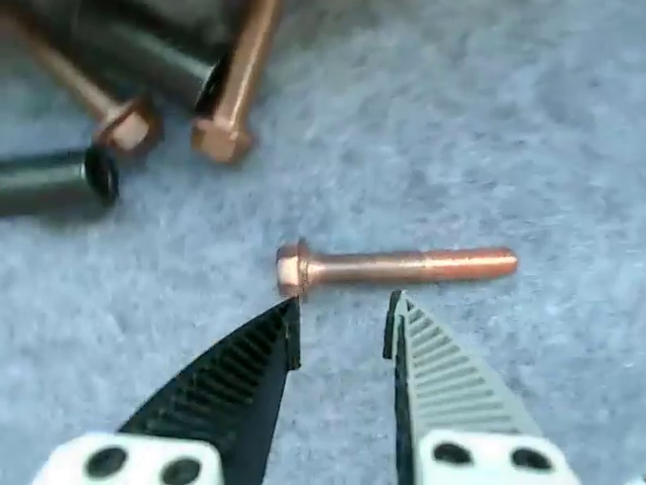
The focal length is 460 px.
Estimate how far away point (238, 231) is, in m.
0.14
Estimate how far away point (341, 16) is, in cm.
11.6
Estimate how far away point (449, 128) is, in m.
0.13
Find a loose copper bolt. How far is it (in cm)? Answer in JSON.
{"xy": [394, 265], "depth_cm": 13.9}
